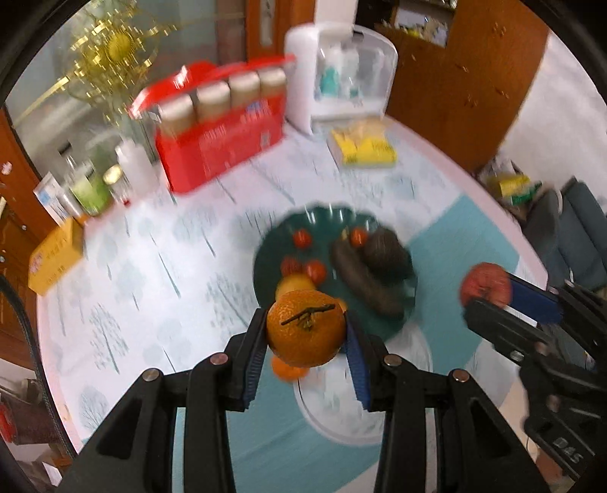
**Question:** Quick sanity check: point [314, 88] more than 30 centimetres out from the camera? Reply YES or NO.
**Answer:** YES

**Question:** Say the depth of point [153, 291]. In cm, please. Reply in plain English.
**Answer:** Close to 31.4 centimetres.

**Question:** For point [184, 246] and point [488, 316], whose distance to the camera is larger? Reply in plain English.
**Answer:** Point [184, 246], I'd say.

